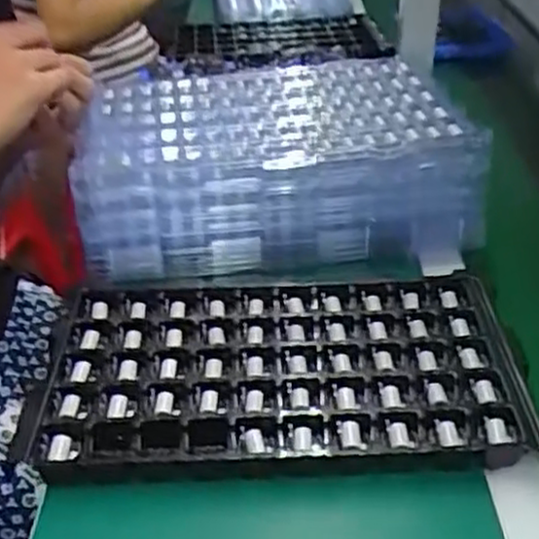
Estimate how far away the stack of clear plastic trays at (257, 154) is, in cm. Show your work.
Opposite edges: (70, 181), (492, 140)
True size ≈ 41.2 cm
Size in the image = √((492 − 70)² + (181 − 140)²) = 424 px
Focal length ≈ 760 px
Distance = focal length × true size / size in the image = 760 × 41.2 / 424 = 73.8 cm
